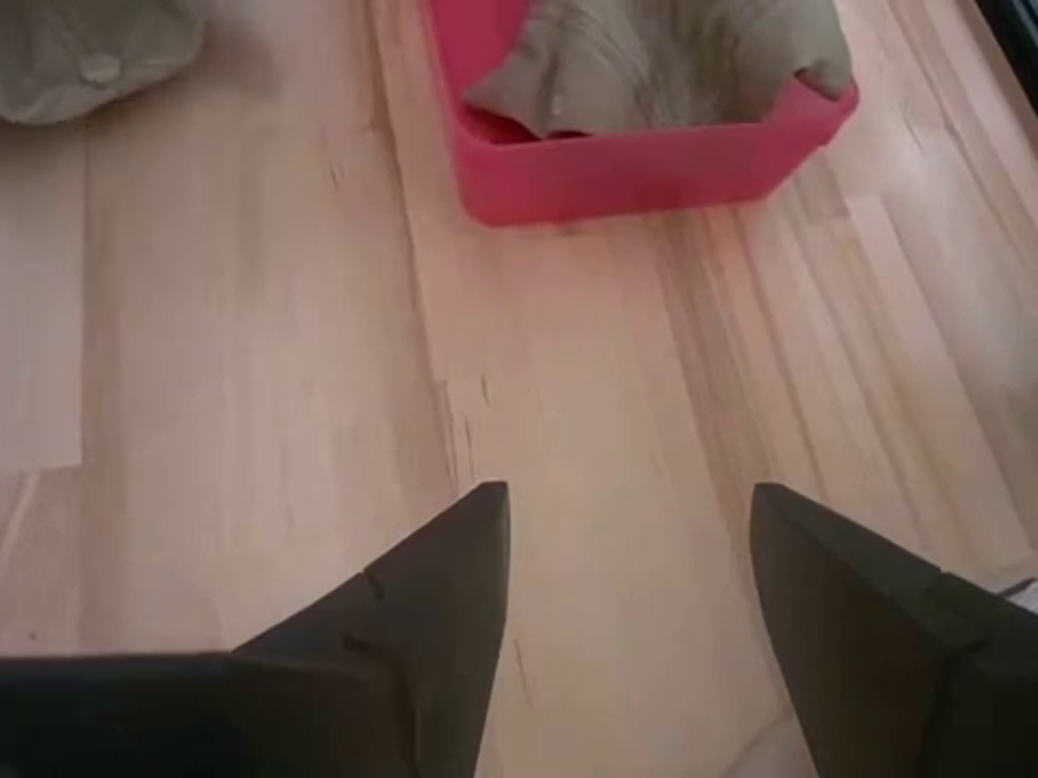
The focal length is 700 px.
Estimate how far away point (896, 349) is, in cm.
35.2
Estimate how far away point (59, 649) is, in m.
0.247
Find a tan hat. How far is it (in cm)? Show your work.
Location: (623, 65)
Opposite edges: (496, 69), (850, 69)
Apparent span = 850 − 496 = 354 px
Physical span ≈ 15.6 cm
Distance = focal length × physical span ÷ apparent span = 700 × 15.6 ÷ 354 = 30.8 cm
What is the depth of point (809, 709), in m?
0.086
